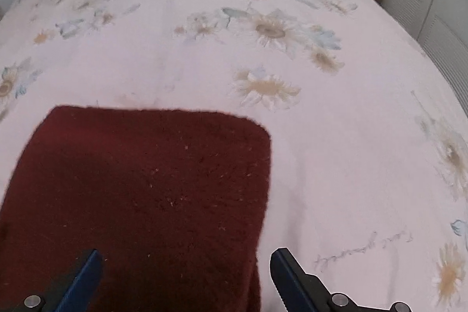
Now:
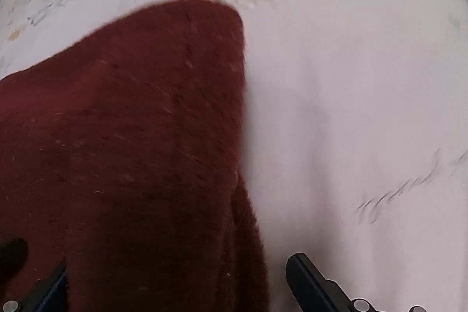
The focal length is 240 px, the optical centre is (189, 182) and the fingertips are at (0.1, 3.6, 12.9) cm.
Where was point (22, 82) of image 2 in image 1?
[83, 119]
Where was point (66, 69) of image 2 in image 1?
[133, 127]
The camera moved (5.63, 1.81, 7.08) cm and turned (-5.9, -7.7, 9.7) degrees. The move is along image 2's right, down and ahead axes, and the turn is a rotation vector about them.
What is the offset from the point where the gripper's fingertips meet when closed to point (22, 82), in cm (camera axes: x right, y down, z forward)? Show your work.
In image 1: (83, 119)
Lens distortion: too large to triangulate
Estimated depth ~ 15.9 cm
Right of the camera ~ -14.7 cm
Down from the camera ~ -8.8 cm
Offset = (right, down, depth) - fingertips = (-14.7, -8.8, 15.9) - (0.1, 3.6, 12.9) = (-14.8, -12.4, 3.0) cm
Between the fingers? no
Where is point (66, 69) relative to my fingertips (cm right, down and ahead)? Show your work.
In image 1: (133, 127)
Lens distortion: too large to triangulate
Estimated depth ~ 14.4 cm
Right of the camera ~ -9.0 cm
Down from the camera ~ -8.3 cm
Offset = (right, down, depth) - fingertips = (-9.0, -8.3, 14.4) - (0.1, 3.6, 12.9) = (-9.1, -11.9, 1.5) cm
Between the fingers? no
